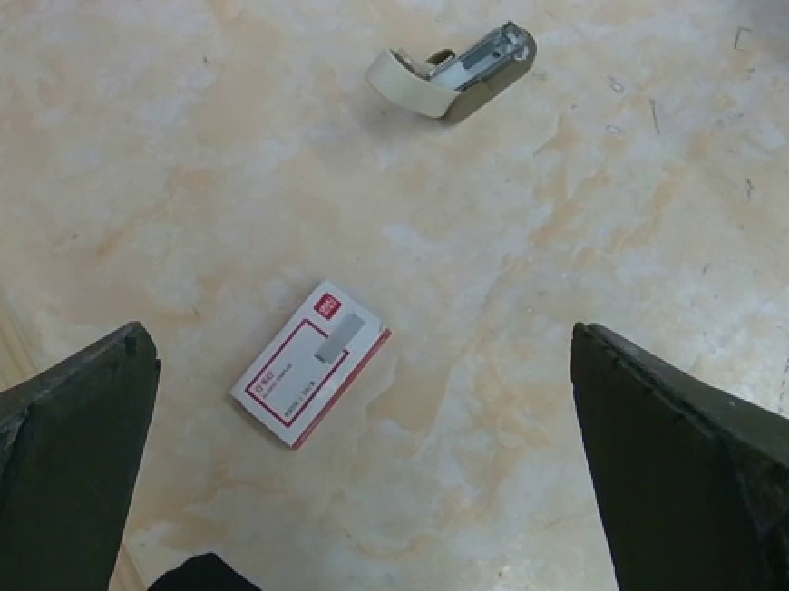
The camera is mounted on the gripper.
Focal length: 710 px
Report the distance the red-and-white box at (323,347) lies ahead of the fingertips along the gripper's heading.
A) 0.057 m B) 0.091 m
B)
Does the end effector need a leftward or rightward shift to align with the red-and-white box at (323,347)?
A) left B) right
A)
